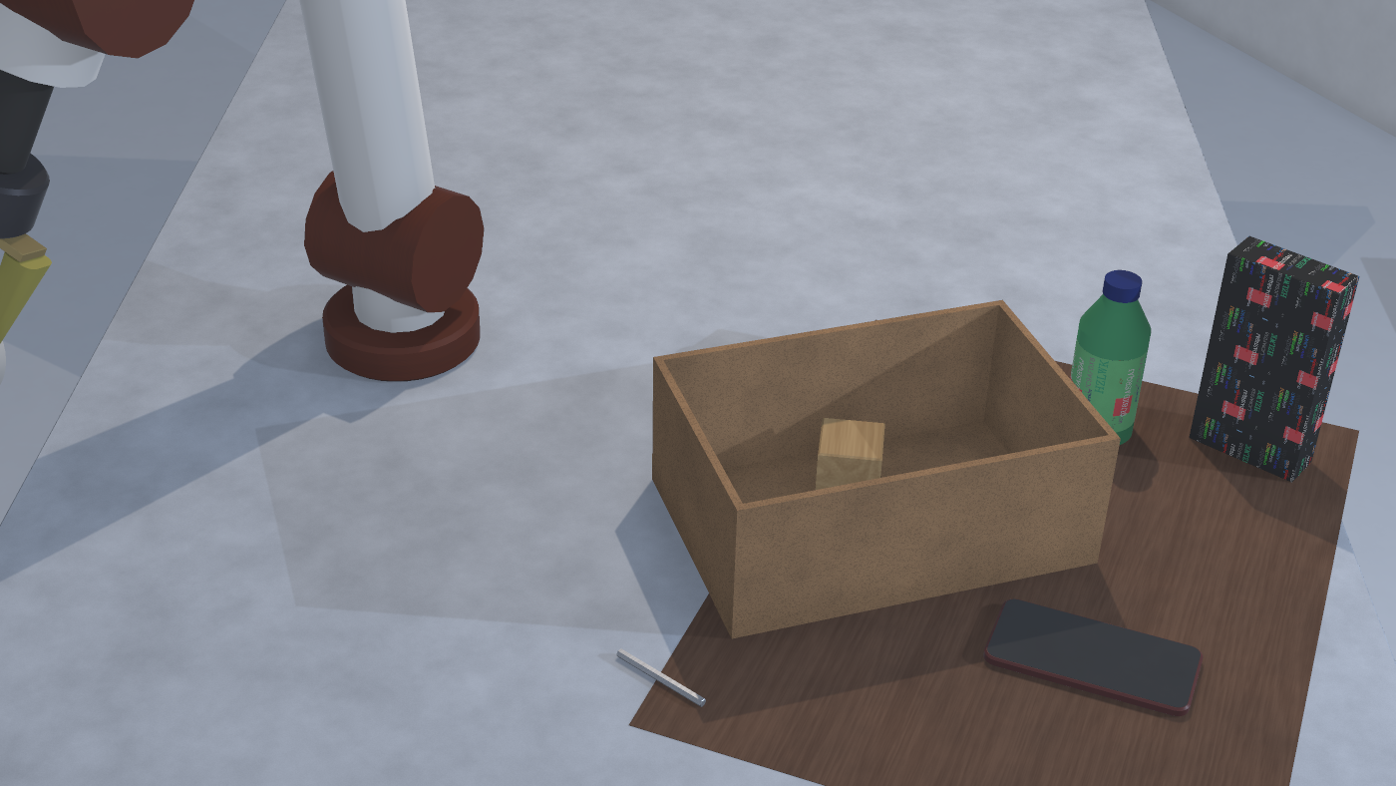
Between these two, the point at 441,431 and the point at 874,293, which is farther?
the point at 874,293

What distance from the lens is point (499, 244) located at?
184.7cm

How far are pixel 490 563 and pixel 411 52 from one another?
16.36 inches

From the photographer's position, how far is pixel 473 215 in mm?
1637

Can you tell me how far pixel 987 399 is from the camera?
160.2cm

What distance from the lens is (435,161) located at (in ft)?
6.51

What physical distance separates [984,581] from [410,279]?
0.54 m

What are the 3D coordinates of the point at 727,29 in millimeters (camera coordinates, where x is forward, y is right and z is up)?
(2272, 35, 436)

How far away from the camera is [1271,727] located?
1.33m

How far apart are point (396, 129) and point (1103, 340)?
59.8cm

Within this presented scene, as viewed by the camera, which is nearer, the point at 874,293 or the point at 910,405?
the point at 910,405

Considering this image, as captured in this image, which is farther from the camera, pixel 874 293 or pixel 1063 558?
pixel 874 293

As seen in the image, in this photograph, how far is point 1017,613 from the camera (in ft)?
4.62

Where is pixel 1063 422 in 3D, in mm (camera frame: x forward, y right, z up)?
(1473, 284, -23)

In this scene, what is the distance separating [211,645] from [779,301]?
25.37 inches

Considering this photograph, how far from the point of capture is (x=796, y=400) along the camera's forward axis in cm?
153.8

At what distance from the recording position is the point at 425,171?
1.58 m
